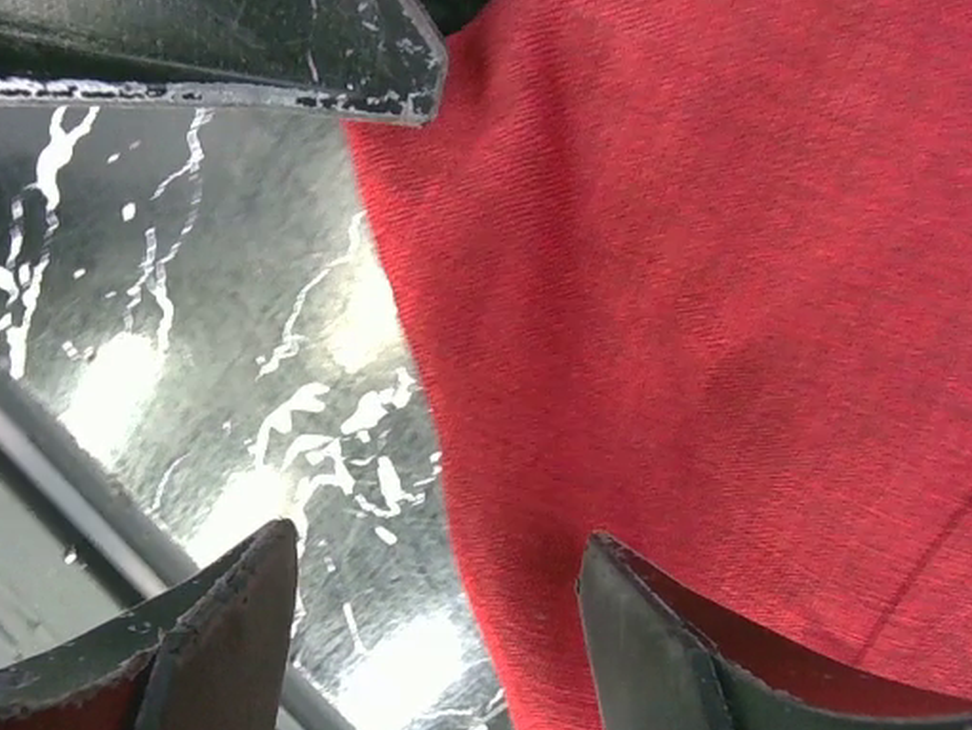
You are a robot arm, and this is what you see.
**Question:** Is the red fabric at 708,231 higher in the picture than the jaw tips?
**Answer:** Yes

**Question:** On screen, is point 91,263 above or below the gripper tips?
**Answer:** Above

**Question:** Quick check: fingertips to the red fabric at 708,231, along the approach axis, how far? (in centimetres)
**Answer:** 4.9 centimetres

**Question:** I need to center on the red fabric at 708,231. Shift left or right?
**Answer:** Right

